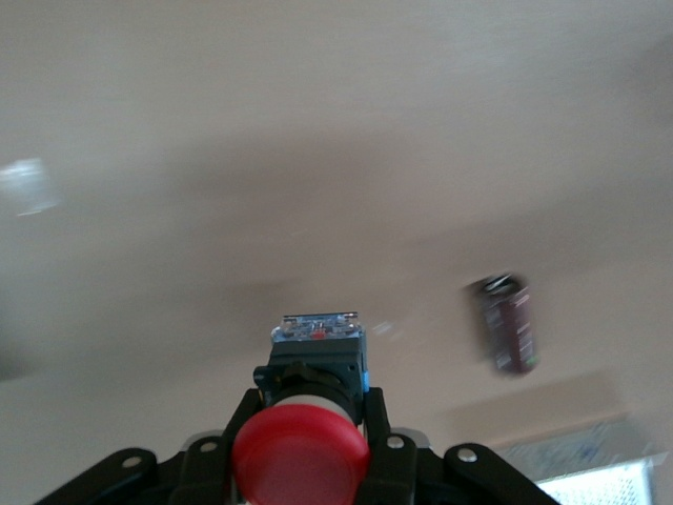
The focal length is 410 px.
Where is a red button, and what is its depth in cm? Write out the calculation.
Position in the image: (298, 455)
Edges: (232, 454), (369, 454)
Span in the image = 369 - 232 = 137 px
Real span: about 3.7 cm
Distance = focal length * real span / span in the image = 410 * 3.7 / 137 = 11.1 cm
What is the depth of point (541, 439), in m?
0.314
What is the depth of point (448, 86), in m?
0.231
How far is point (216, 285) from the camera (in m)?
0.277
